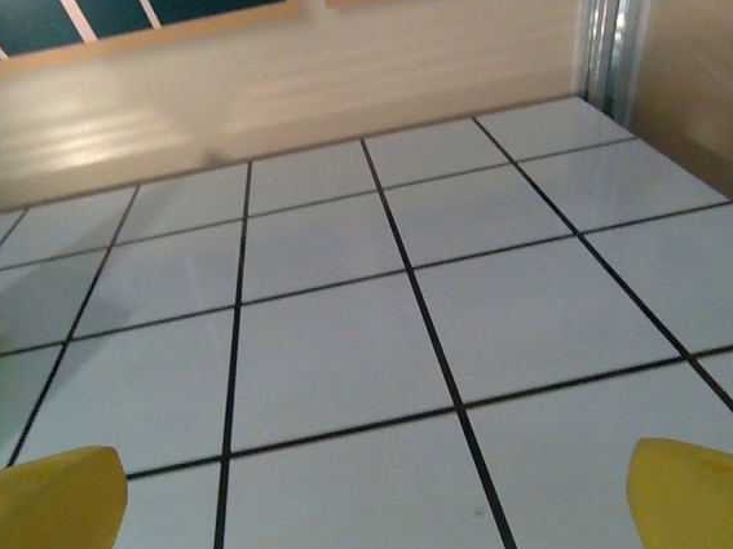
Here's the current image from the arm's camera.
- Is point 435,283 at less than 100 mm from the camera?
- No
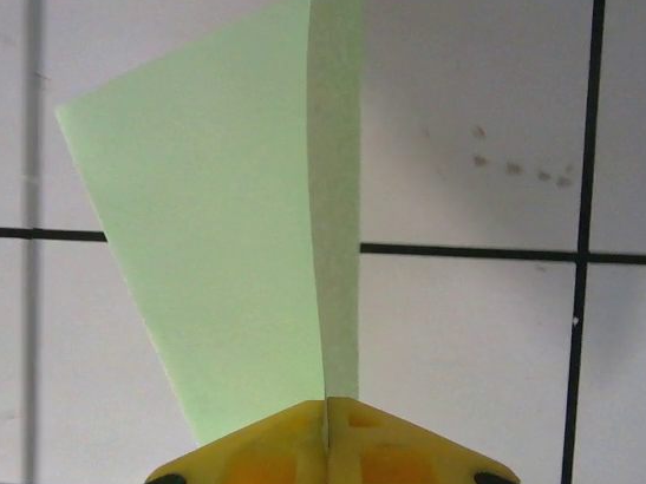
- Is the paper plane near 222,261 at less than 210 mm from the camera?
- Yes
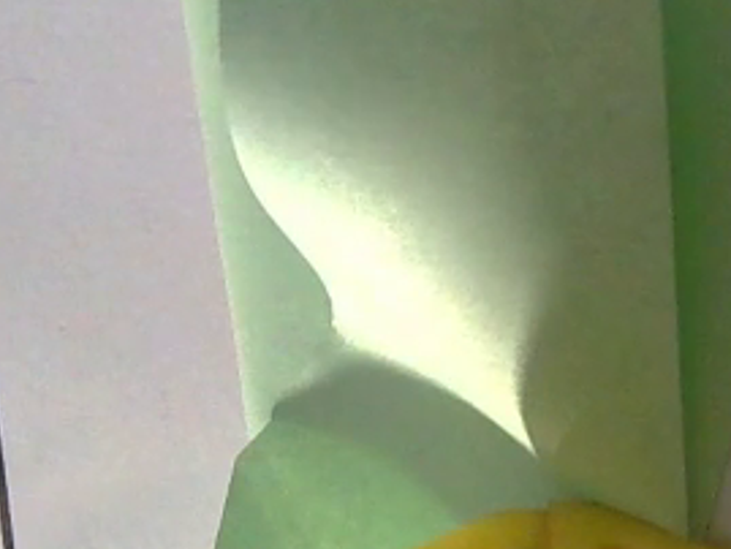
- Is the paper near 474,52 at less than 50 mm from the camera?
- No
